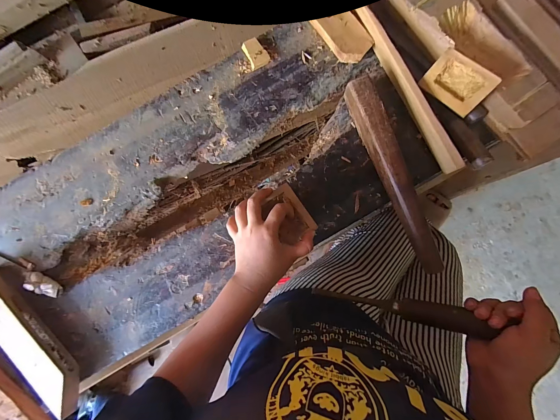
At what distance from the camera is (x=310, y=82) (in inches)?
18.46

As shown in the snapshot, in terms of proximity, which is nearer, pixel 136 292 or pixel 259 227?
pixel 259 227

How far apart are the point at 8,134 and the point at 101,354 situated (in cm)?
72.3

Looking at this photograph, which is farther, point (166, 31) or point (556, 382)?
point (556, 382)

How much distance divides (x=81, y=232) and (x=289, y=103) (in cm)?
45.9

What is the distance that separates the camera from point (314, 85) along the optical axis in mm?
470

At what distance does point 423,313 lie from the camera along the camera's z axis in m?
0.353

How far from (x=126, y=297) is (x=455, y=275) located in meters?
0.700

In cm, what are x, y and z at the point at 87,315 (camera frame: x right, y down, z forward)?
(-34.0, 18.6, 44.5)

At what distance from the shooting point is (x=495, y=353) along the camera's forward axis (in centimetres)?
28.7

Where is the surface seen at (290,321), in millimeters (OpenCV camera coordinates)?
(16, 167, 380)

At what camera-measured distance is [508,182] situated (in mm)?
1090

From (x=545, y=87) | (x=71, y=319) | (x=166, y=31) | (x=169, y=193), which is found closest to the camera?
(x=545, y=87)

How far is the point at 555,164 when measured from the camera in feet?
3.588

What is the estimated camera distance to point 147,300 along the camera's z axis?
0.443 metres

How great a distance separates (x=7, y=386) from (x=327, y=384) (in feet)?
1.884

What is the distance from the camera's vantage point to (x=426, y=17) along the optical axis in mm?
416

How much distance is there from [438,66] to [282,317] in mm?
468

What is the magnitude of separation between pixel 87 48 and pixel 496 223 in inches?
65.58

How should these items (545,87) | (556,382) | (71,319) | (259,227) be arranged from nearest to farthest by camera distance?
1. (259,227)
2. (545,87)
3. (71,319)
4. (556,382)

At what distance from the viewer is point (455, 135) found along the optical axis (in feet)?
1.413

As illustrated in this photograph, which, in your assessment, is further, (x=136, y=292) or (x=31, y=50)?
(x=31, y=50)

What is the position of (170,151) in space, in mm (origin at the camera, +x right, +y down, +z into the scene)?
(-204, -109, 469)
